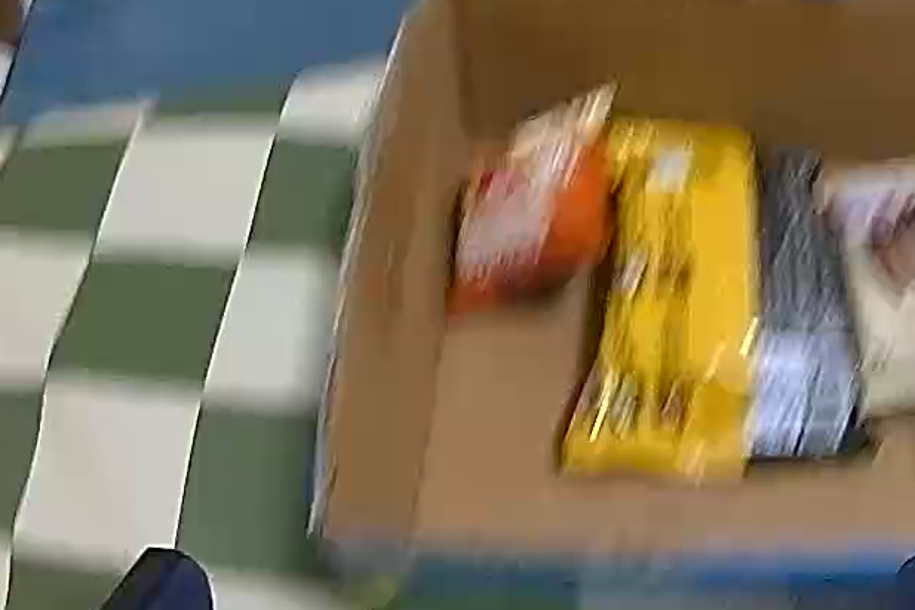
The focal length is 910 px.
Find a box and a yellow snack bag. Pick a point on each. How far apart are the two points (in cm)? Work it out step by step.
Box: at (445, 413), depth ≈ 35.1 cm
Yellow snack bag: at (668, 399), depth ≈ 33.1 cm
Difference in the image plane ≈ 8.4 cm
Depth difference = 35.1 - 33.1 = 2.0 cm
Straight-line distance = √(difference in the image plane² + depth difference²) = √(8.4² + 2.0²) = 8.6 cm
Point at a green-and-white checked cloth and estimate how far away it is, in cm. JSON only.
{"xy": [49, 352], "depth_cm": 36.0}
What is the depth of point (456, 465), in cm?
33.9
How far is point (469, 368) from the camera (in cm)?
36.2
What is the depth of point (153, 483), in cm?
33.0
